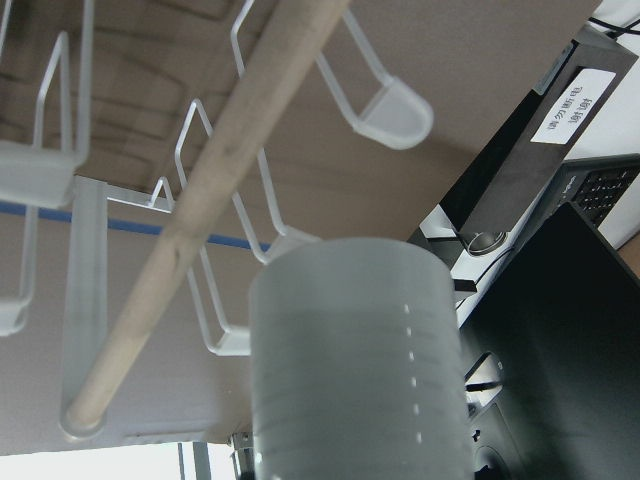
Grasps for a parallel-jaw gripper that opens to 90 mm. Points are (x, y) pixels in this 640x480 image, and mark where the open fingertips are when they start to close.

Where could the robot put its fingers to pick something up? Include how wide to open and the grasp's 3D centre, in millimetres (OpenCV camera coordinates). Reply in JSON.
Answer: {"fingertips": [[339, 123], [402, 19]], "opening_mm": 43, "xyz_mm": [18, -60, 170]}

